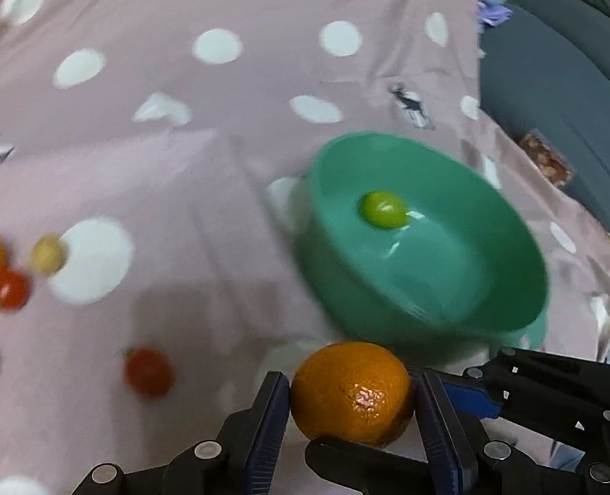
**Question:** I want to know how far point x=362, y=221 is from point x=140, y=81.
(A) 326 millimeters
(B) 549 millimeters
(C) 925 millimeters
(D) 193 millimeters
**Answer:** (A)

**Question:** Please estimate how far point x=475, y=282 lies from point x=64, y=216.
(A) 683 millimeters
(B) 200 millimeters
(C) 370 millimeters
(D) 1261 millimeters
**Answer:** (C)

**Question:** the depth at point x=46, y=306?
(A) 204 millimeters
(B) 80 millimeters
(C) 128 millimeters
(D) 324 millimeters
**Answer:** (A)

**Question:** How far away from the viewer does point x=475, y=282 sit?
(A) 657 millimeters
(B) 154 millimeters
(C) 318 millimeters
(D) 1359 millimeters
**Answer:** (C)

